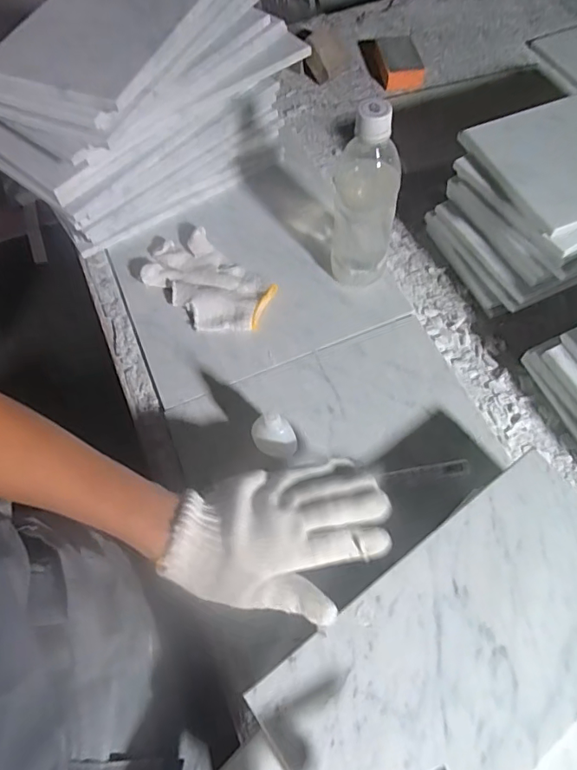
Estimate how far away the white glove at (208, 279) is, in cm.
60.3
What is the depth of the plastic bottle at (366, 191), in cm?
53.1
